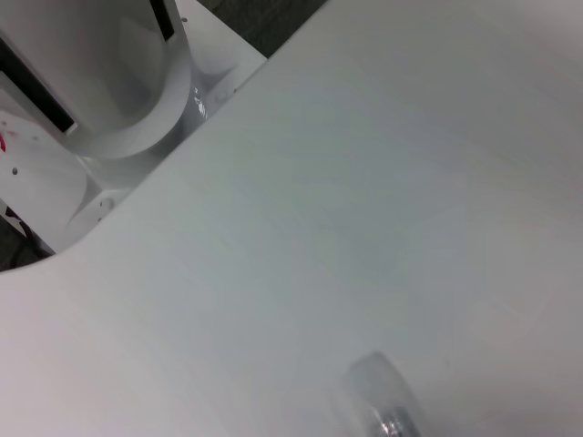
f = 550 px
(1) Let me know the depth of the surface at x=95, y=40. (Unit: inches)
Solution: I'd say 20.6 inches.
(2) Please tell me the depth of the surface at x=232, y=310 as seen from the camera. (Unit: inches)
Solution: The camera is 8.1 inches from the surface at x=232, y=310.
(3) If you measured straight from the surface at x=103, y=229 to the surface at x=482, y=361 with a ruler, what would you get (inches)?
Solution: Best guess: 5.9 inches.
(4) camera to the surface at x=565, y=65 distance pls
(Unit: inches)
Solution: It's roughly 9.2 inches from the lens.
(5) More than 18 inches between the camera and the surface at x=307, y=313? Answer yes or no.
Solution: no
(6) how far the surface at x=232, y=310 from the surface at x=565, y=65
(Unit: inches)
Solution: Best guess: 6.7 inches.
